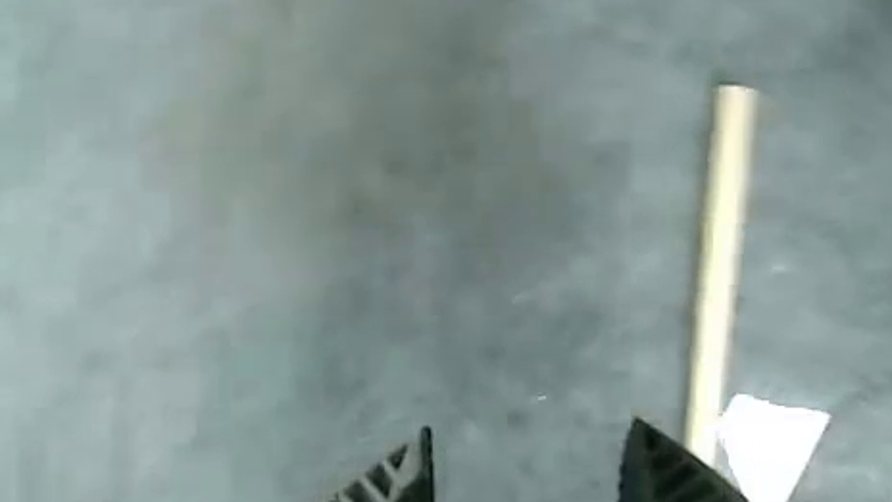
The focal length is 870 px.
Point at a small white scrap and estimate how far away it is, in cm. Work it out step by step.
Position in the image: (771, 449)
Edge pixels: (720, 427), (804, 469)
Span in pixels = √((804 - 720)² + (469 - 427)²) = 94 px
True span ≈ 1.9 cm
Distance from the camera = focal length × true span / span in pixels = 870 × 1.9 / 94 = 17.6 cm
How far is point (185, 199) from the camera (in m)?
0.188
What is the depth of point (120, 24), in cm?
18.5
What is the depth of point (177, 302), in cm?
19.2
